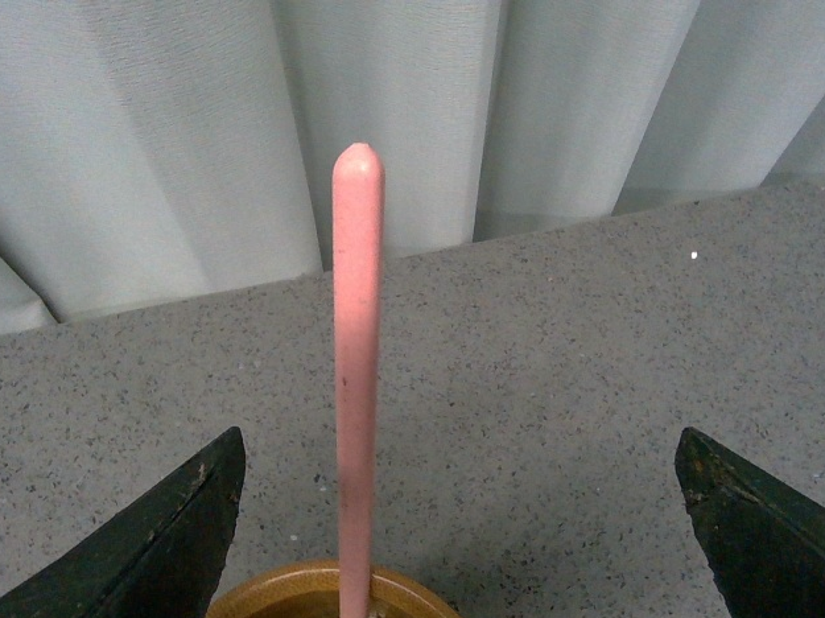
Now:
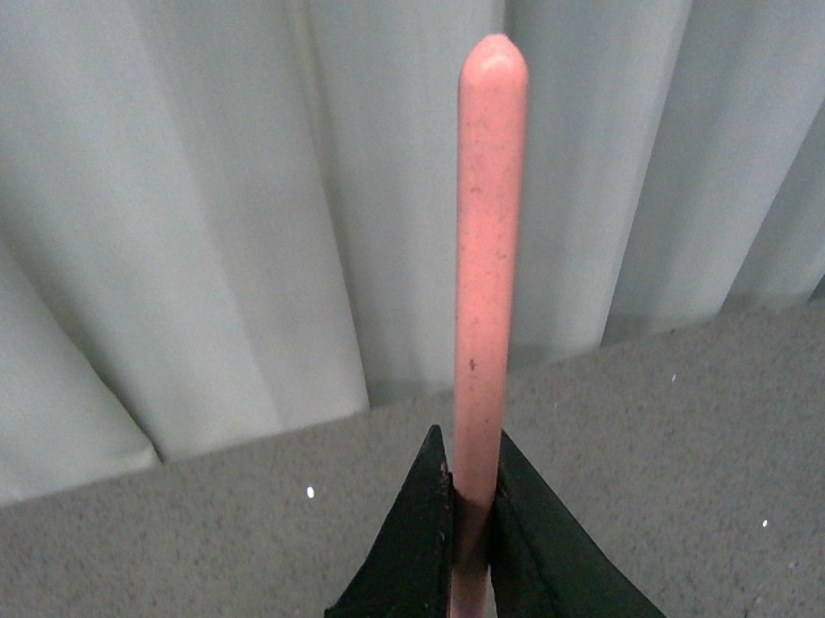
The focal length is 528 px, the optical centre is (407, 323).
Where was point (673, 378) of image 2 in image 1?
[694, 256]
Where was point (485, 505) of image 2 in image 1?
on the gripper
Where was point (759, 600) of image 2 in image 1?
hidden
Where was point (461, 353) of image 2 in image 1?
moved
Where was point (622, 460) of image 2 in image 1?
[625, 346]
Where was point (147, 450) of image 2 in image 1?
[34, 308]
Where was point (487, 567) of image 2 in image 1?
on the gripper
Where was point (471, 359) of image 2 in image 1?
moved
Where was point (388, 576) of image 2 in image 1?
on the gripper
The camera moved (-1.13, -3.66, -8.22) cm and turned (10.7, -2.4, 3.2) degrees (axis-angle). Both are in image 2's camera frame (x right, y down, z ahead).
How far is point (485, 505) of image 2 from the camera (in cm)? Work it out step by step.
Same point in image 1: it moves with the camera, so can't triangulate
Depth: about 8.0 cm
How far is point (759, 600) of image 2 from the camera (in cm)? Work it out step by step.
Same point in image 1: hidden, so can't triangulate
Depth: about 31.1 cm
